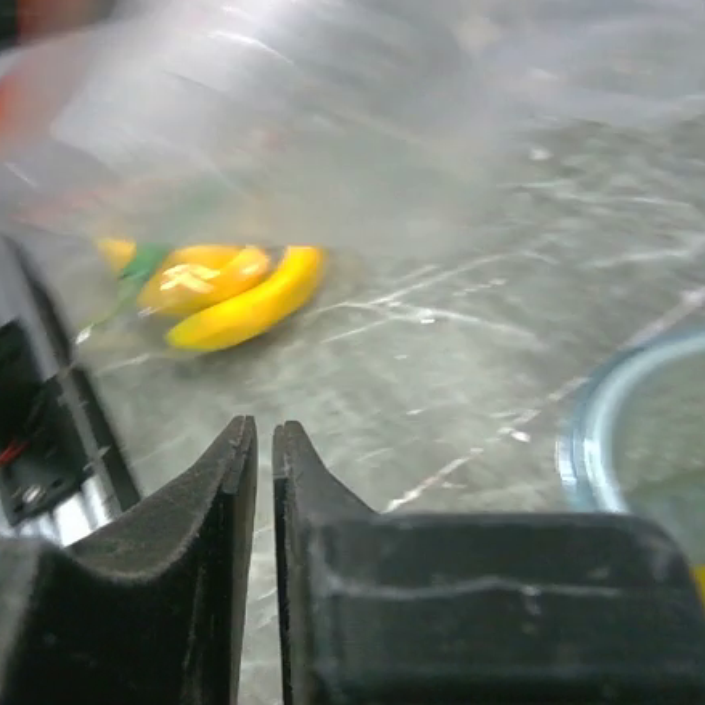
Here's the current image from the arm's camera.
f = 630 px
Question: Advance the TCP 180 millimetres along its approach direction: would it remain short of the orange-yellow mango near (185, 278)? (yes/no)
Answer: yes

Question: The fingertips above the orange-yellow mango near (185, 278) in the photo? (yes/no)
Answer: No.

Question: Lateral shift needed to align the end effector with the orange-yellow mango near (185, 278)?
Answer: Just about 81 millimetres left.

